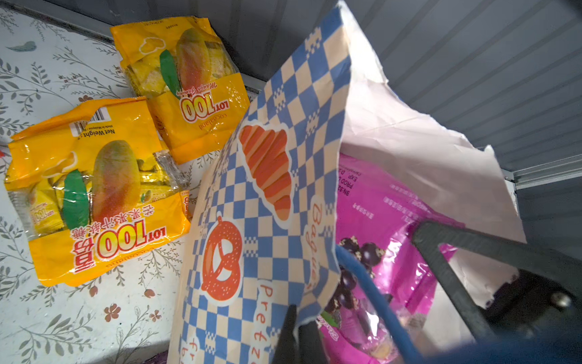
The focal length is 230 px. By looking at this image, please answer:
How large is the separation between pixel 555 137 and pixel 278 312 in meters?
0.699

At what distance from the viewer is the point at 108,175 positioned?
24.6cm

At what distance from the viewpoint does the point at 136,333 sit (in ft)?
0.879

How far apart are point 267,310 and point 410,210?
11.9 centimetres

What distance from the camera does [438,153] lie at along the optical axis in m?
0.178

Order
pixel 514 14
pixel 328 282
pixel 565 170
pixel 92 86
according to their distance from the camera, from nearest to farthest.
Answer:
pixel 328 282 → pixel 514 14 → pixel 92 86 → pixel 565 170

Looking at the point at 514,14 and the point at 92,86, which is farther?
the point at 92,86

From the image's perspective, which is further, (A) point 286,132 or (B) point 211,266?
(B) point 211,266

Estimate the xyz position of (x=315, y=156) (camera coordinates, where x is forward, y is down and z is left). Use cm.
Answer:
(9.5, -1.0, -1.1)

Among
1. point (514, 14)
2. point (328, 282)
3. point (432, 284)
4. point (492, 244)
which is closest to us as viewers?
point (328, 282)

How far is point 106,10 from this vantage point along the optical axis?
35.3 centimetres

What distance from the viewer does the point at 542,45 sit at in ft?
0.995

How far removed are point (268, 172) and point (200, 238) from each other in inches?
3.56

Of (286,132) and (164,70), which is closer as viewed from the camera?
(286,132)

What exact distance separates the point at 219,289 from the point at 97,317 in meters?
0.227

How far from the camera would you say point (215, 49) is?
331 millimetres

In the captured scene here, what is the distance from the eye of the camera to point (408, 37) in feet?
1.053

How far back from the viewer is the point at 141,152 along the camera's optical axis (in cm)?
26.3

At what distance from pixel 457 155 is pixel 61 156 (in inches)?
14.36

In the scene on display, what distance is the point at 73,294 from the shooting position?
26.0cm

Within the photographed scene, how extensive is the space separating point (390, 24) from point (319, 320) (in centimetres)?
34.8

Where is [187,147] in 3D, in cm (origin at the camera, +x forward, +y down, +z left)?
(32.1, -4.4, 14.3)

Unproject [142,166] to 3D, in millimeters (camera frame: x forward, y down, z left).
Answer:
(261, -16, 167)
